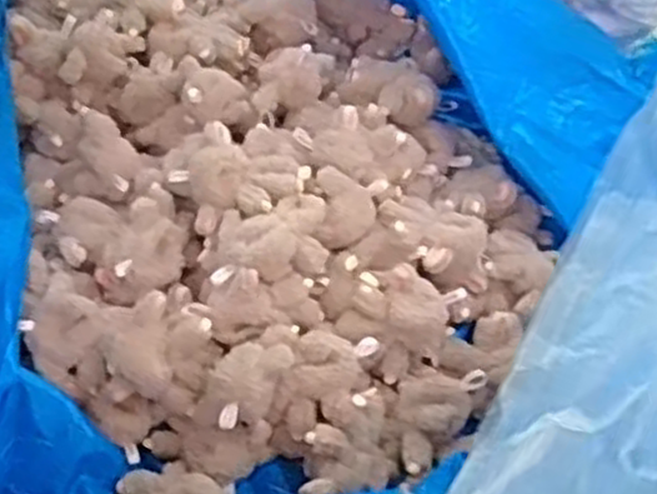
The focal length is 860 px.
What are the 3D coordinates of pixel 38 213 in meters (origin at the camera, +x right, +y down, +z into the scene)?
(-0.361, -0.042, 1.054)

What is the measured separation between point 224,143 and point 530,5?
1.399 ft

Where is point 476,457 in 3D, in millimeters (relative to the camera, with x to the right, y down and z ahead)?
(128, 182, 754)

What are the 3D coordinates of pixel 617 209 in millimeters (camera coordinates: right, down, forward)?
(267, -35, 819)

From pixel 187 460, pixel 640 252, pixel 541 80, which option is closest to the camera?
pixel 640 252

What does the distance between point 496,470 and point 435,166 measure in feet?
1.654

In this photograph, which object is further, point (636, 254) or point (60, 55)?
point (60, 55)

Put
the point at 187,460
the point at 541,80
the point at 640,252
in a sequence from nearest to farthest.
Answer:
the point at 640,252
the point at 187,460
the point at 541,80

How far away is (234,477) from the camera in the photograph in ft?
3.001

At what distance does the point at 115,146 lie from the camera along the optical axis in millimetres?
1052

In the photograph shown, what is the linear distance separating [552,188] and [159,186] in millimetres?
487

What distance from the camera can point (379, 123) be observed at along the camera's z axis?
3.537ft

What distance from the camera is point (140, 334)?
0.901 metres

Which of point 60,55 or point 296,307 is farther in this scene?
point 60,55

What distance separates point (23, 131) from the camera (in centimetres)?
109.9

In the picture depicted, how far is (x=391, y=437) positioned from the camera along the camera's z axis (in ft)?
3.172

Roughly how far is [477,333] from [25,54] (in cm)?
67.7

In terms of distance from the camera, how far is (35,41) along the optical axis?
1.130m

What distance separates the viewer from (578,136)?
3.591ft

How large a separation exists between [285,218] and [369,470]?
0.288m

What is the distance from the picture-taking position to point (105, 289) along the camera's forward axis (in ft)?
3.342

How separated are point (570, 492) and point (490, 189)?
0.466 metres

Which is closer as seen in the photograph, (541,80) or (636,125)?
(636,125)
